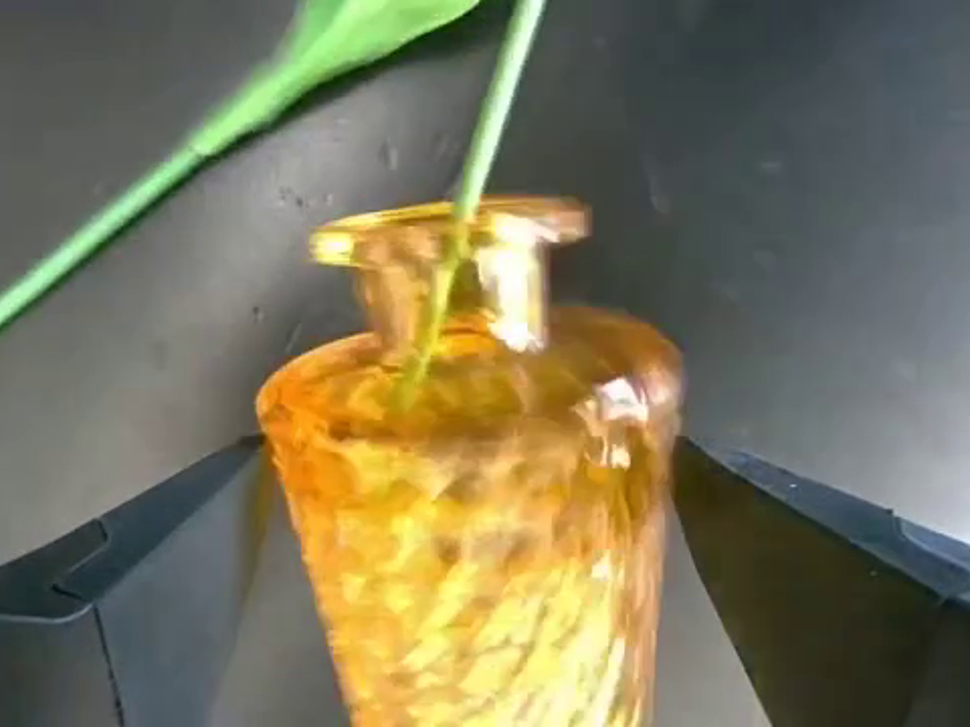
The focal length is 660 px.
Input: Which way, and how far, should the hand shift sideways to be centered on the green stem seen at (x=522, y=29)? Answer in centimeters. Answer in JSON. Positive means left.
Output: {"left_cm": -1.1}
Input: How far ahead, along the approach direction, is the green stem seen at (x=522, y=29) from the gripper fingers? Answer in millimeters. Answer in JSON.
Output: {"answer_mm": 66}
